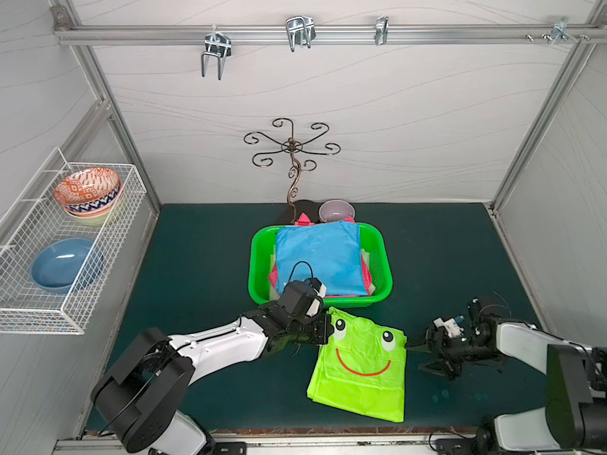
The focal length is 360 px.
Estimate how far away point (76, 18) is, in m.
0.798
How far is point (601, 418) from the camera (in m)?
0.441
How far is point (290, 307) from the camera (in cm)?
69.0
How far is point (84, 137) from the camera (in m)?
0.828
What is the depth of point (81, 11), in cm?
80.6
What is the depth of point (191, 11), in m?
0.806
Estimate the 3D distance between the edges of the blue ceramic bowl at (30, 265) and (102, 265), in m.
0.135
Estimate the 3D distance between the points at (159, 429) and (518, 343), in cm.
57.5
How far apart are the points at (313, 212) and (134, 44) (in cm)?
64.3
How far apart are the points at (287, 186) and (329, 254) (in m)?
0.231
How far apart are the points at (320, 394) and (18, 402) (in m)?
0.592
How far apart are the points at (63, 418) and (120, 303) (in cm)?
32.7
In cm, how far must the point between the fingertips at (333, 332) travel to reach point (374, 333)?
11.2
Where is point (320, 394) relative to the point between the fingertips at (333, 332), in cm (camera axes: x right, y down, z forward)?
-3.2, 12.4, -6.0
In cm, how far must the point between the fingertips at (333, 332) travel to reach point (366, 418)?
20.2
